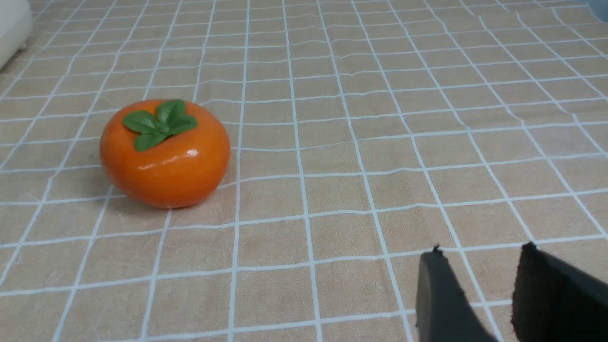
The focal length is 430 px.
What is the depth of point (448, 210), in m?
0.31
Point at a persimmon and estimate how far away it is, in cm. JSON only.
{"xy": [164, 156], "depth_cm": 27.9}
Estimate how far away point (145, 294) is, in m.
0.27
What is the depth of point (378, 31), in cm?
53.1
